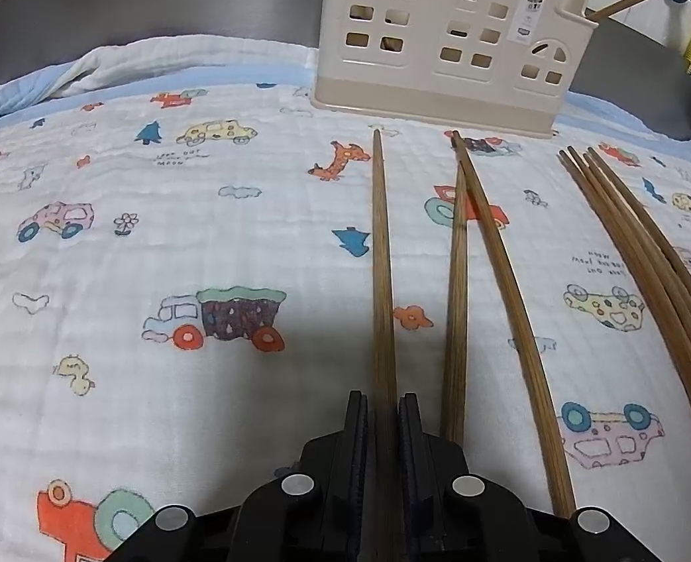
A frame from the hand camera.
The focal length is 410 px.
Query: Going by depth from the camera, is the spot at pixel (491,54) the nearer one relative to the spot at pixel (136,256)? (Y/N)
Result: N
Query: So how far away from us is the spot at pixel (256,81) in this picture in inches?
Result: 11.4 in
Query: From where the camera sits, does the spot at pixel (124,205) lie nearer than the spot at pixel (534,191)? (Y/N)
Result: Y
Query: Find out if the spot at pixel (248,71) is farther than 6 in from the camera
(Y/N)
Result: Y
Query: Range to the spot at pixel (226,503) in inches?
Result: 4.0 in
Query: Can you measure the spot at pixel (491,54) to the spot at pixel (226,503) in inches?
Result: 11.2 in
